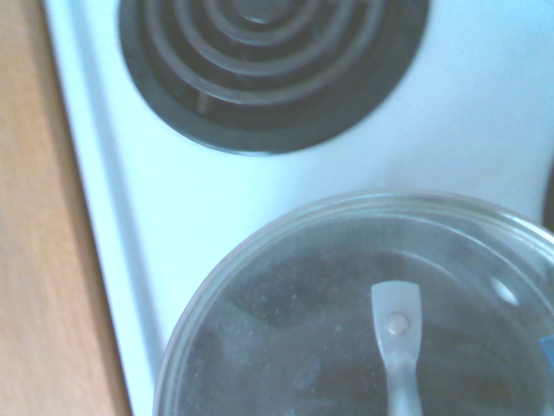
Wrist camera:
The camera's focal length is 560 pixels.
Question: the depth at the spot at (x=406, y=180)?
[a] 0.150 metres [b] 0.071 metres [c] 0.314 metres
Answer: c

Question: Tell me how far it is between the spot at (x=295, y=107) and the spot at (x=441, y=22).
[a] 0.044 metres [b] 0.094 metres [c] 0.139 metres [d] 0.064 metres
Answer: b

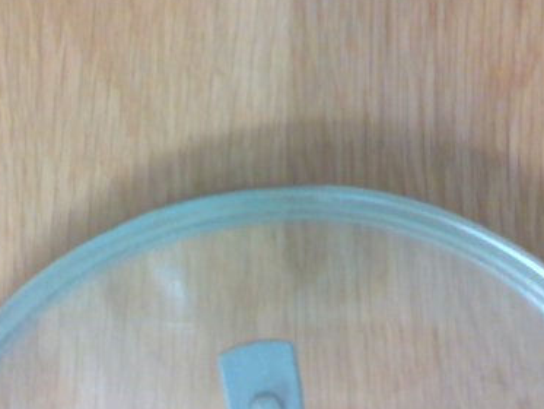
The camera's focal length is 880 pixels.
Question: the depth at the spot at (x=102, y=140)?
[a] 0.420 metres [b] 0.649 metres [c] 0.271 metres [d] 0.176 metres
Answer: d

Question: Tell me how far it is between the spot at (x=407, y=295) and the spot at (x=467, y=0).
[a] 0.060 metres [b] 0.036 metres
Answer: a

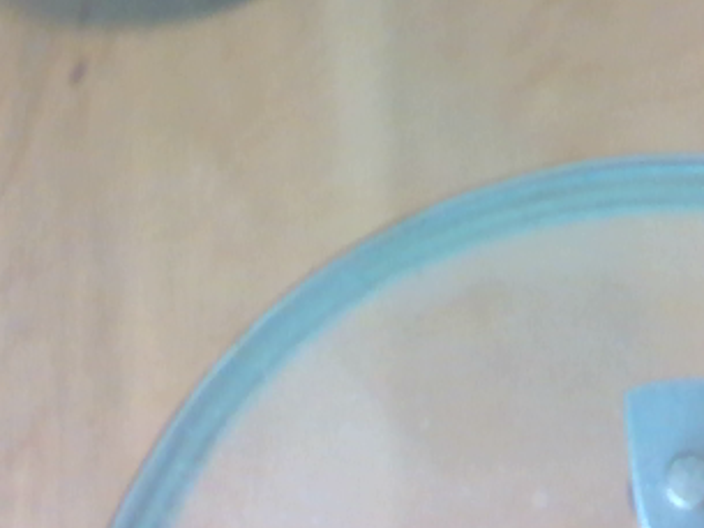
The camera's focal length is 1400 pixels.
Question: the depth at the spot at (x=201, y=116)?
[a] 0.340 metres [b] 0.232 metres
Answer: a

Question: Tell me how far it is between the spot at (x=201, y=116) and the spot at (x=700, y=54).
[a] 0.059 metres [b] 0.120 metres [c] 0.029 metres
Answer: b

